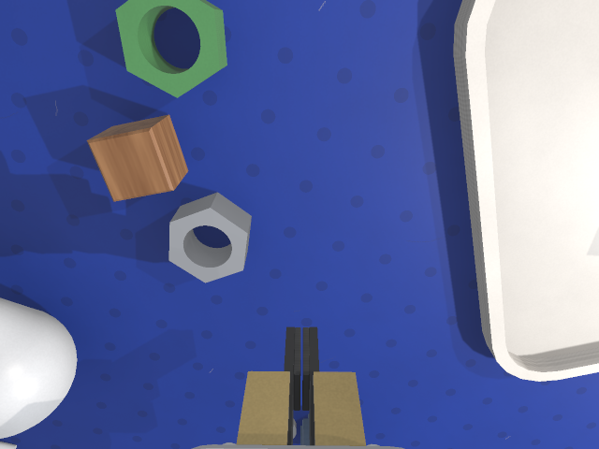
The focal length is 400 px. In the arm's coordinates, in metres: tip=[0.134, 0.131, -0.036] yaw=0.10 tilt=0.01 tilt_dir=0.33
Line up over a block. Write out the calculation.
Block: pixel (139, 158)
Spot straight below the gripper: (300, 274)
Offset right in the image ≈ -0.059 m
Offset up in the image ≈ 0.066 m
Image right, in the arm's axes = (cos(yaw), sin(yaw)) = (cos(0.10), sin(0.10)) = (0.995, 0.100)
Image up, in the arm's axes = (-sin(yaw), cos(yaw)) = (-0.100, 0.995)
Move = offset right × image right + offset up × image up = -0.059 × (0.995, 0.100) + 0.066 × (-0.100, 0.995) = (-0.065, 0.060) m
Goal = tip + move = (0.134, 0.131) + (-0.065, 0.060) = (0.069, 0.191) m
Distance to move = √((-0.065)² + 0.060²) = 0.088 m
Lined up before moving (within 0.02 m)? 0.088 ≥ 0.02, so no
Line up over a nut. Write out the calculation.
Nut: pixel (203, 254)
Spot straight below the gripper: (300, 274)
Offset right in the image ≈ -0.045 m
Offset up in the image ≈ 0.017 m
Image right, in the arm's axes = (cos(yaw), sin(yaw)) = (cos(0.10), sin(0.10)) = (0.995, 0.100)
Image up, in the arm's axes = (-sin(yaw), cos(yaw)) = (-0.100, 0.995)
Move = offset right × image right + offset up × image up = -0.045 × (0.995, 0.100) + 0.017 × (-0.100, 0.995) = (-0.046, 0.012) m
Goal = tip + move = (0.134, 0.131) + (-0.046, 0.012) = (0.088, 0.143) m
Distance to move = √((-0.046)² + 0.012²) = 0.048 m
Lined up before moving (within 0.02 m)? 0.048 ≥ 0.02, so no
